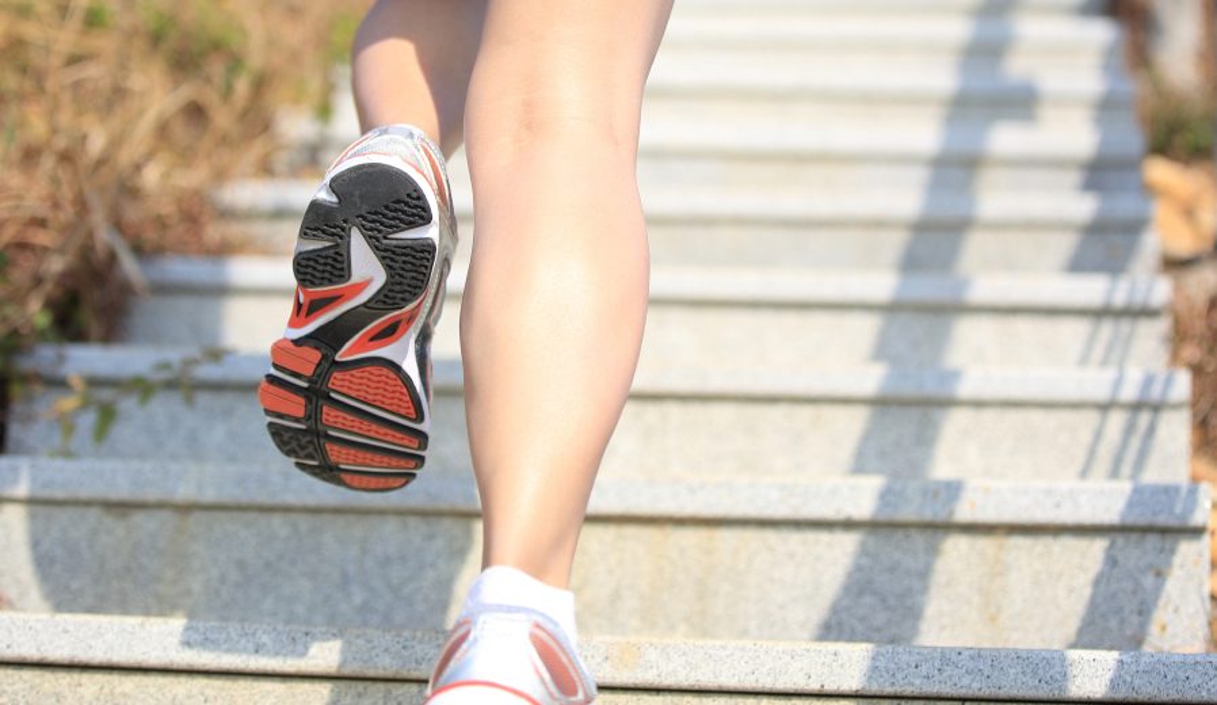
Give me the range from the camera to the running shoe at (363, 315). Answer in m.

1.36m or so.

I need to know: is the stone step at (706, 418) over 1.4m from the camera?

Yes

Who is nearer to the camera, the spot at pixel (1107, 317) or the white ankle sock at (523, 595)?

The white ankle sock at (523, 595) is closest.

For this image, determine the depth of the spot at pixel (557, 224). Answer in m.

It's about 1.24m away.

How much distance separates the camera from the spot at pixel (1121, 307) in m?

Approximately 2.13m.

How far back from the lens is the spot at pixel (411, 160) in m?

It's roughly 1.34m from the lens.

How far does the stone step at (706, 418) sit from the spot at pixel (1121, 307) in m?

Around 0.53m.

